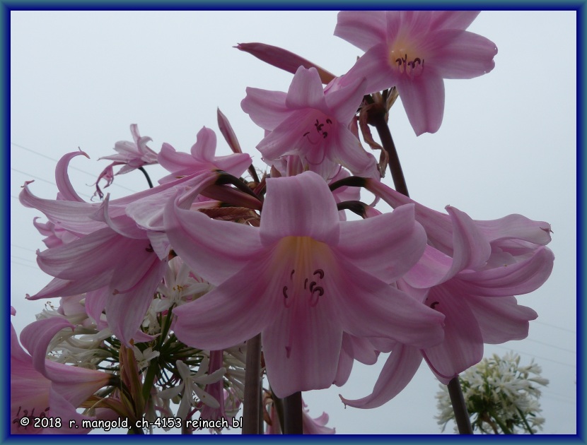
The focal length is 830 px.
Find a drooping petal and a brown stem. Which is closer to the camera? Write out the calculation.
Drooping petal: pixel (302, 347), depth: about 29.8 cm
Brown stem: pixel (252, 387), depth: about 34.0 cm
Compare the depths: 29.8 < 34.0
Closer to the camera: drooping petal
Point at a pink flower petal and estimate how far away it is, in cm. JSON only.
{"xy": [381, 309], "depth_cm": 29.1}
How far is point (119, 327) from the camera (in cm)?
33.7
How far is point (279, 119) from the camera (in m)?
0.374
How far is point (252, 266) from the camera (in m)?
0.297
